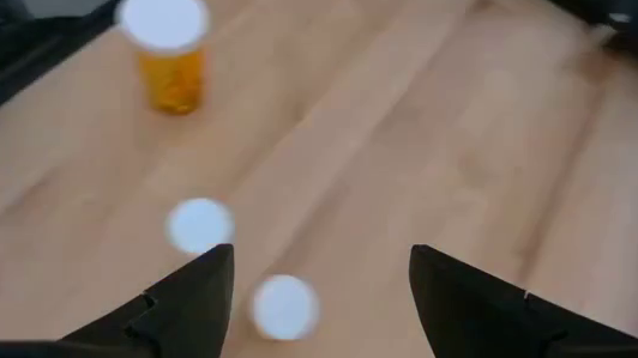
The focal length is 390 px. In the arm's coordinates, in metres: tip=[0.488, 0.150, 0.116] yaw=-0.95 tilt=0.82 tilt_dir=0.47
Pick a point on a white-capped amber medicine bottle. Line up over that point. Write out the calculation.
White-capped amber medicine bottle: pixel (163, 18)
Spot straight below the gripper: (293, 296)
Offset right in the picture ≈ -0.071 m
Offset up in the picture ≈ 0.141 m
Picture right, in the arm's axes = (cos(yaw), sin(yaw)) = (cos(-0.95), sin(-0.95)) = (0.582, -0.813)
Picture up, in the arm's axes = (-sin(yaw), cos(yaw)) = (0.813, 0.582)
Move = offset right * picture right + offset up * picture up = -0.071 * (0.582, -0.813) + 0.141 * (0.813, 0.582) = (0.073, 0.140) m
Goal = tip + move = (0.488, 0.150) + (0.073, 0.140) = (0.561, 0.290) m
Distance to move = sqrt(0.073^2 + 0.140^2) = 0.158 m
Lined up before moving (within 0.02 m)? 0.158 >= 0.02, so no
